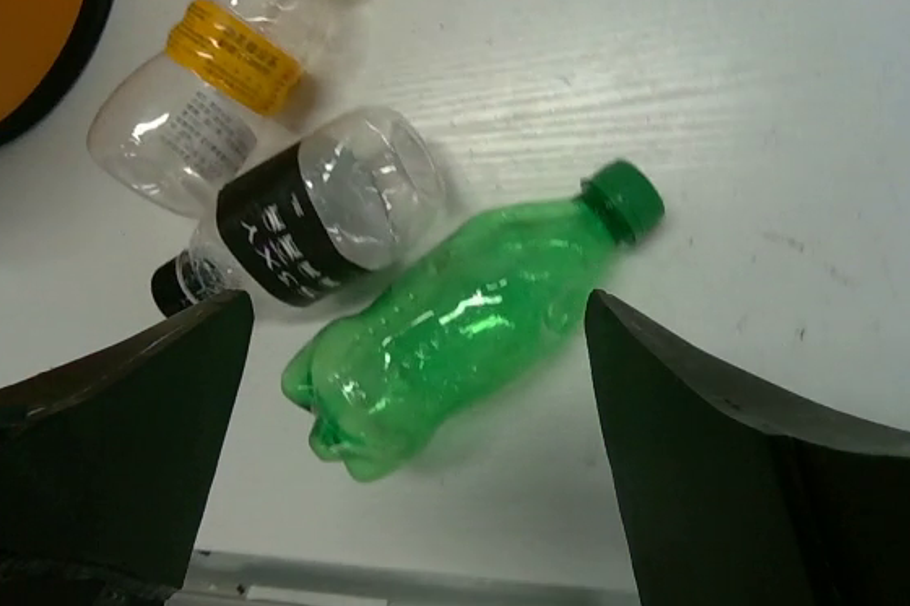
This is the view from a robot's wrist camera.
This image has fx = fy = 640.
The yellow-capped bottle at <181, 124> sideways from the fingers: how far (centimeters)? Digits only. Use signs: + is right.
-10.2
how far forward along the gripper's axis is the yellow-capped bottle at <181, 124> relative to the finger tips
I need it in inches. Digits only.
4.6
